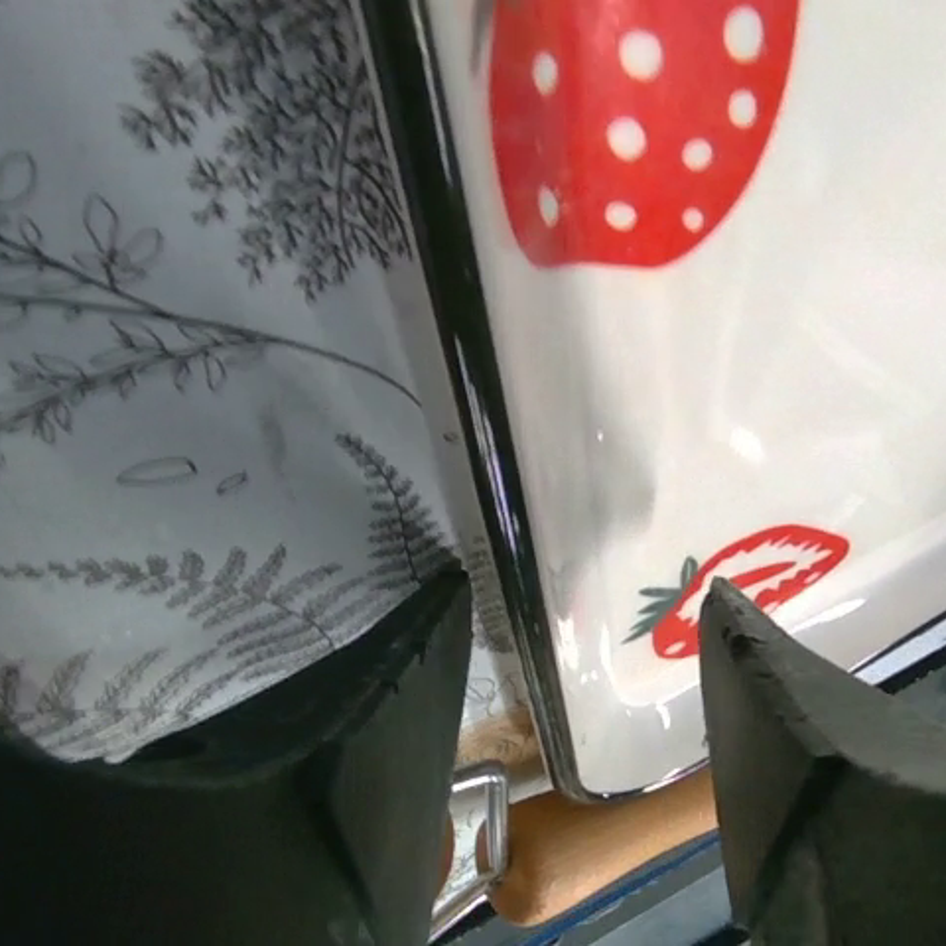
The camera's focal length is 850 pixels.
the strawberry tray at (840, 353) from gripper fingertips (millimeters): 64
side offset from the gripper to the tan wooden roller at (578, 842) (millimeters; use signs: + is right): -1
